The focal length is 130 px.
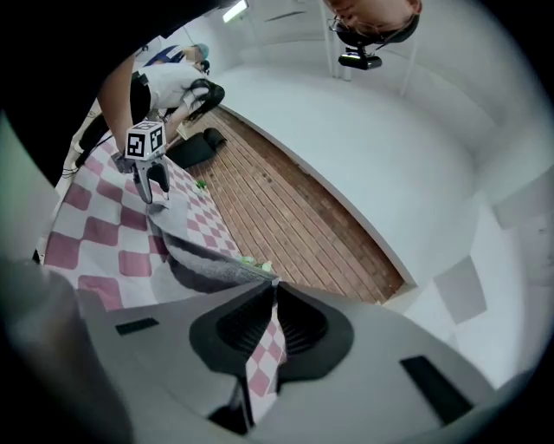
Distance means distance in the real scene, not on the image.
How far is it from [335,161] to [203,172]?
3.817ft

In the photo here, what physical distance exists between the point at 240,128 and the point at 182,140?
0.956m

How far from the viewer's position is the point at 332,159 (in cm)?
71.8

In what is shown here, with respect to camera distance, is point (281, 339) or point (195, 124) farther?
point (195, 124)

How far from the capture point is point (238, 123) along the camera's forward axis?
1296mm

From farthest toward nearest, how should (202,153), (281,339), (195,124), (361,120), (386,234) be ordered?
(195,124), (202,153), (361,120), (386,234), (281,339)

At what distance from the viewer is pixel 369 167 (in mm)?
649

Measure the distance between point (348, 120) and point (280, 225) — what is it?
951mm

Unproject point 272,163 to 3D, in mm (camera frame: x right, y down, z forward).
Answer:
(-44, -436, 983)

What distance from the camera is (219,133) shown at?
116.4 centimetres

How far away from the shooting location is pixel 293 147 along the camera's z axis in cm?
81.1

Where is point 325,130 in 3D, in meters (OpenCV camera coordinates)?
(0.338, -0.633, 0.803)

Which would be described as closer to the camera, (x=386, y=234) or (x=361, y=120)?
(x=386, y=234)

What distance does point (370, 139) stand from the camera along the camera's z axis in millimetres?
702

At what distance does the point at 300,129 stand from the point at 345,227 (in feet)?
2.503

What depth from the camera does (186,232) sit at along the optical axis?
46.0 cm

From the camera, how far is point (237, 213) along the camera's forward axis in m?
0.909

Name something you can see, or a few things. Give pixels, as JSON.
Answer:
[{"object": "towel", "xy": [198, 260]}]
